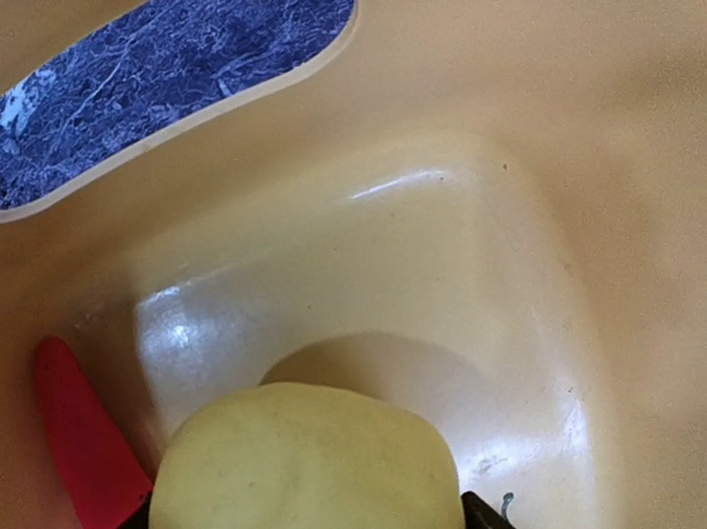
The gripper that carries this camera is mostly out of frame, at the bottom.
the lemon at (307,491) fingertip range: 3.2 centimetres
